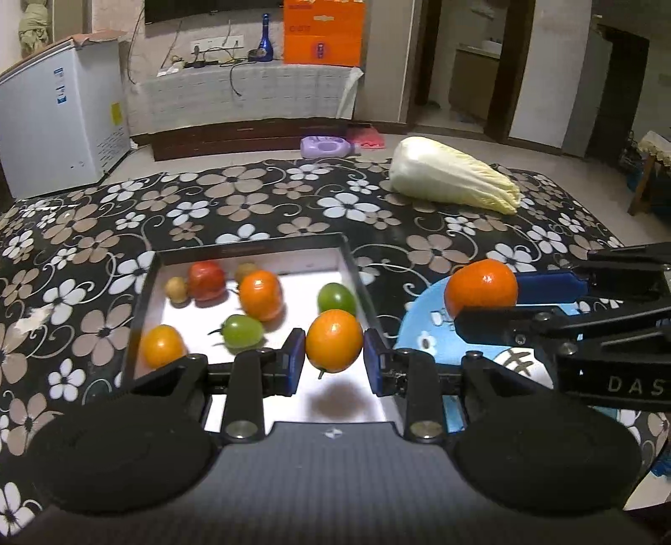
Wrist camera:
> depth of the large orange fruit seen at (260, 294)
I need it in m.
I'd say 0.227 m.
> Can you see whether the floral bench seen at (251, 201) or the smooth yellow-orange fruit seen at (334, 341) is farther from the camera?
It would be the floral bench.
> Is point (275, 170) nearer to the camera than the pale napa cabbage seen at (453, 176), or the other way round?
The pale napa cabbage seen at (453, 176) is nearer.
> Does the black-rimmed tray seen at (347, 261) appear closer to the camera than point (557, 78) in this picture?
Yes.
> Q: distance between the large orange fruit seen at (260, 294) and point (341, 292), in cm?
Just about 6.2 cm.
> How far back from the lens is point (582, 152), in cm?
I'd estimate 249.8 cm.
